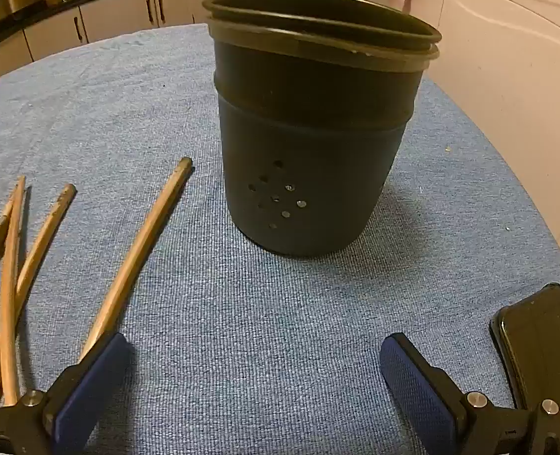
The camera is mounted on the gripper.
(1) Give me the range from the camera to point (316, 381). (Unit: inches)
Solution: 4 inches
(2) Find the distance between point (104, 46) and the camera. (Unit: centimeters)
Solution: 35 centimeters
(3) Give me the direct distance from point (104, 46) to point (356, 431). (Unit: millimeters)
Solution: 528 millimeters
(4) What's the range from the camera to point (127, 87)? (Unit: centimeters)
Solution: 24 centimeters
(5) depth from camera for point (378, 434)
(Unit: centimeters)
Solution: 9 centimeters
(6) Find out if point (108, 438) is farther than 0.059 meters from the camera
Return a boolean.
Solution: true
